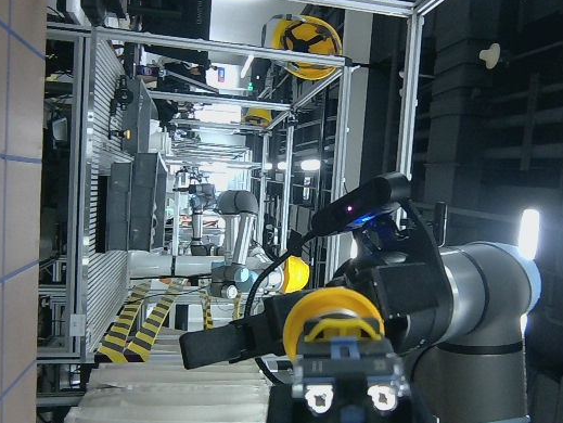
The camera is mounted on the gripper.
Input: does the point at <74, 240> sit further than 10ft away from the lens
True or false?
Output: False
Input: Tell me the distance between the point at <113, 111> and the point at <399, 321>. No need to be exact. Answer in a sentence.
Output: As the crow flies, the point at <113, 111> to the point at <399, 321> is 7ft.
Input: What distance separates the point at <74, 240> from the point at <496, 256>? No need to be exact. Answer in a sentence.
Output: The estimated distance from the point at <496, 256> to the point at <74, 240> is 5ft.
Input: How far does the camera sit from the point at <399, 321>? No need to be exact. Answer in a sentence.
Output: In this image, the depth of the point at <399, 321> is roughly 1ft.
Input: Need the farther of the point at <496, 256> and the point at <408, 11> from the camera. Answer in a sentence.
Output: Between the point at <496, 256> and the point at <408, 11>, the object deeper in the scene is the point at <408, 11>.
Input: How far away from the viewer does the point at <116, 142> sit? No need to be exact. Answer in a sentence.
Output: By my estimate, the point at <116, 142> is 7ft from the camera.
Input: Please report the distance between the lens and the point at <421, 252>. No need to be exact. Answer in a sentence.
Output: In this image, the depth of the point at <421, 252> is roughly 1ft.
